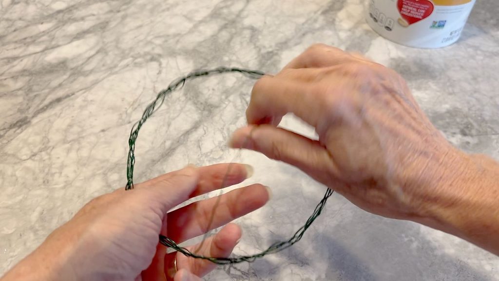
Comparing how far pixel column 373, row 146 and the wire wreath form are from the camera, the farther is the wire wreath form.
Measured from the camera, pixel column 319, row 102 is 31.9 cm away.
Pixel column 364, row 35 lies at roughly 51.9 cm from the camera.
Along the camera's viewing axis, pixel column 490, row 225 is 31.1 cm out.
